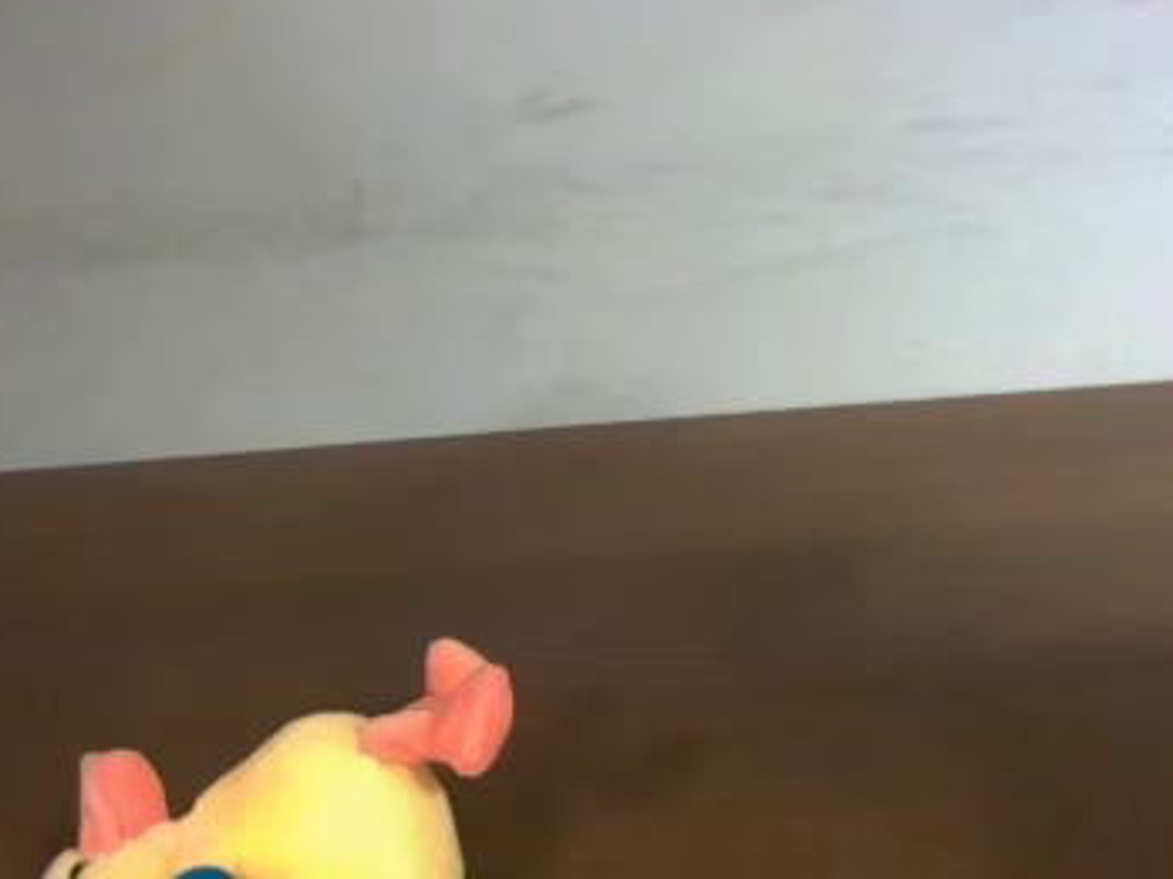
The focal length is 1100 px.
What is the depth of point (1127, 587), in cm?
43.1
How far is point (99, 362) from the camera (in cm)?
61.5
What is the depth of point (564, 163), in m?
0.553
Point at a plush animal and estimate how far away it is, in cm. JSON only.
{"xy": [305, 873], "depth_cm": 28.3}
